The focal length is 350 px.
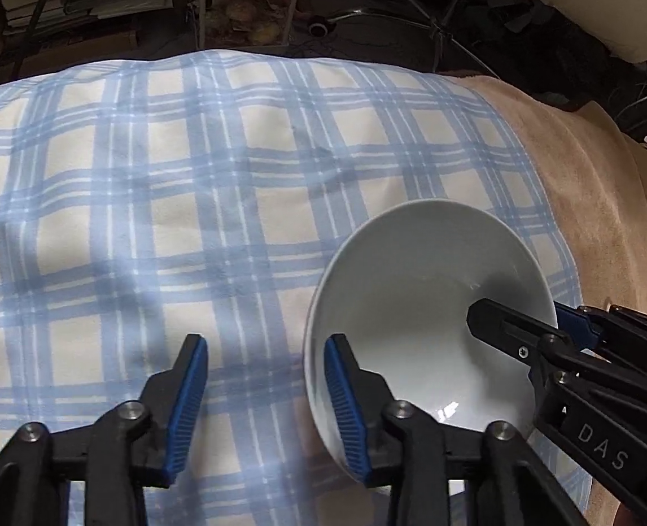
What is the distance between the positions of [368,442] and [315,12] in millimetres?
1019

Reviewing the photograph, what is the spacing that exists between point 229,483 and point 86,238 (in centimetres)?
12.4

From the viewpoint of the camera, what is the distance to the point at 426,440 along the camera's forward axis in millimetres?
68

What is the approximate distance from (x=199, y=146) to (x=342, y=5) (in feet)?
3.24

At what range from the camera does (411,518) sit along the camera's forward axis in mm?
48

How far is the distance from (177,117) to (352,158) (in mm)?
98

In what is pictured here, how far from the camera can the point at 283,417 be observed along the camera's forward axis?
0.14 meters

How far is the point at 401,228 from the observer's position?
130 millimetres

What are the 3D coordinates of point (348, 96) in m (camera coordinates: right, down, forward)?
(0.018, -0.105, 0.203)

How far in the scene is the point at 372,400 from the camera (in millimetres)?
84

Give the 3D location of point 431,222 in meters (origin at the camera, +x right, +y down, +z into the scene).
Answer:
(0.043, -0.016, 0.133)

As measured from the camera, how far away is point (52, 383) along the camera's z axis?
10.9cm

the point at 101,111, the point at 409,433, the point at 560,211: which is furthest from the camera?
the point at 560,211

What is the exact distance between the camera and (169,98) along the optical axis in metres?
0.17

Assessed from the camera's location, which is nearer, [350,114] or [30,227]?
[30,227]

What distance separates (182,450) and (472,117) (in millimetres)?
270

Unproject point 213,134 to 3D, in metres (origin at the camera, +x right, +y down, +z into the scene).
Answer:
(-0.055, -0.066, 0.163)

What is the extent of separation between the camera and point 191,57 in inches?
7.86

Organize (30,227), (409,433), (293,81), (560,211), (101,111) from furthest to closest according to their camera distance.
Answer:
(560,211) → (293,81) → (101,111) → (30,227) → (409,433)

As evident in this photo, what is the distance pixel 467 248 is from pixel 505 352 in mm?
48

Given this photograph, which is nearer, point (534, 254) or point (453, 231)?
point (453, 231)

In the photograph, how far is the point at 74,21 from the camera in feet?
1.61

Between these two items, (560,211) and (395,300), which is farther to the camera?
(560,211)
